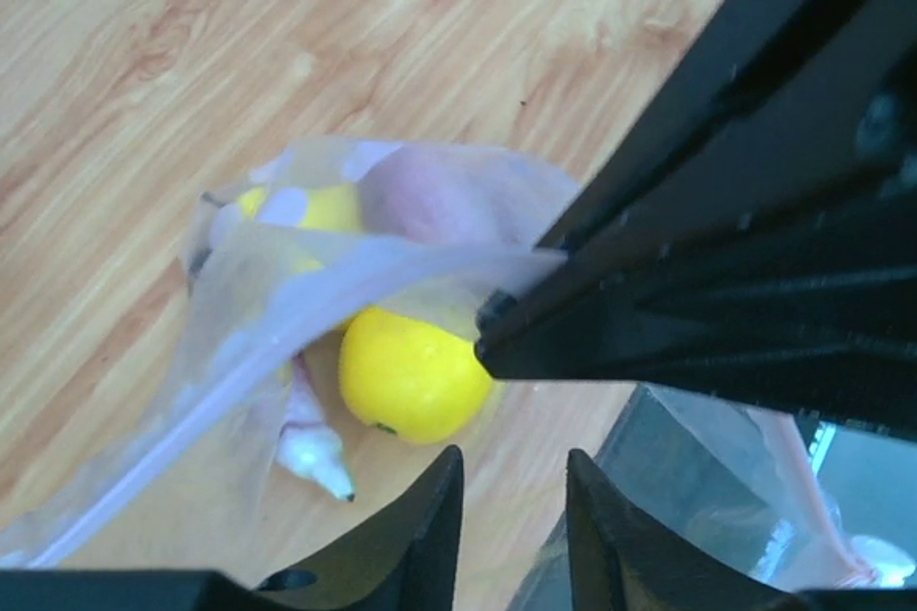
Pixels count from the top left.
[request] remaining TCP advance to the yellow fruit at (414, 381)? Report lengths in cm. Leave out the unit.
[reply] 11
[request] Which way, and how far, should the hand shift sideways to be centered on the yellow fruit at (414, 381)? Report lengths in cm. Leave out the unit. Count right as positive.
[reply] -5
